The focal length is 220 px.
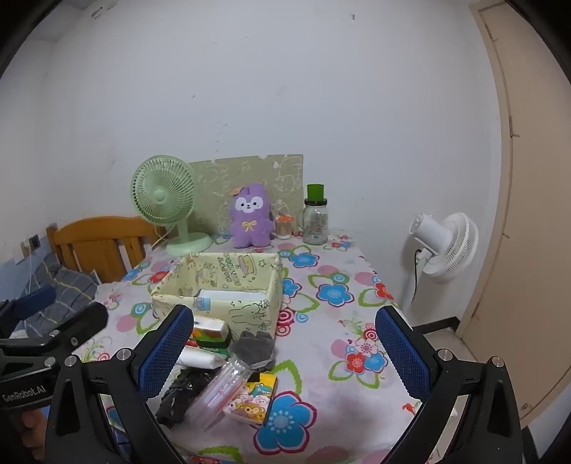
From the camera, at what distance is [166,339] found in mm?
74

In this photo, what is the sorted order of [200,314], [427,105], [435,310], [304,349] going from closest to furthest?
[200,314], [304,349], [427,105], [435,310]

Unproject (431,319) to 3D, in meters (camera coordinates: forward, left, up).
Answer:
(1.044, -0.888, -0.447)

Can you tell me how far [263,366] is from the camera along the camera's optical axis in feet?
0.859

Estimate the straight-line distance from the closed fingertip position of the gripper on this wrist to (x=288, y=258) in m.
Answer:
0.479

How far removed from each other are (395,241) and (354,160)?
14.86 inches

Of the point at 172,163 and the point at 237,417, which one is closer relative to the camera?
the point at 237,417

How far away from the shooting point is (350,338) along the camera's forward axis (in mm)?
331

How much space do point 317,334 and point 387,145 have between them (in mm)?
707

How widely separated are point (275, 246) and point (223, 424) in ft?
1.765

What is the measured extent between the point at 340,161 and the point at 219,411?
77.3 centimetres

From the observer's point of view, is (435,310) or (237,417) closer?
(237,417)

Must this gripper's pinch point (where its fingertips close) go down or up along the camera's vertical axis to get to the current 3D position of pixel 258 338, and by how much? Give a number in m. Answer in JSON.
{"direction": "down", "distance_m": 0.088}

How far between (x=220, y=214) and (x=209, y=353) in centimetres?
63.0

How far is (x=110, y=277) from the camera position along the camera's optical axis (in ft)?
2.824

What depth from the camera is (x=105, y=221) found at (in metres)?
0.749

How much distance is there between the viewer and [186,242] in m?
0.697

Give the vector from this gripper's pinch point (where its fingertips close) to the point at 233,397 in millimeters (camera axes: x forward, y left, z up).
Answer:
(87, 62, -150)

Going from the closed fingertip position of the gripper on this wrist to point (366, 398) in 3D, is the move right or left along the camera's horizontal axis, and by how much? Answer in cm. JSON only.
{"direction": "right", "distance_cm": 10.8}

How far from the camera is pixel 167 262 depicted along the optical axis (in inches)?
24.02

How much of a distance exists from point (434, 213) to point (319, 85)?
2.305ft

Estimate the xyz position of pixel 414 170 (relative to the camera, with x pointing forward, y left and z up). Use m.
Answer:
(0.727, -0.519, 0.293)

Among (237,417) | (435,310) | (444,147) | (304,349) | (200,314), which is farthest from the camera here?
(435,310)

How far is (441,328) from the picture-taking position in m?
1.094

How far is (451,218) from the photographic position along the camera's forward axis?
2.163ft

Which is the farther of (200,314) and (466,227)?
(466,227)

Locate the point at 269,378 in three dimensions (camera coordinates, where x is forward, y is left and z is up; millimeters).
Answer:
(246, 19, -173)
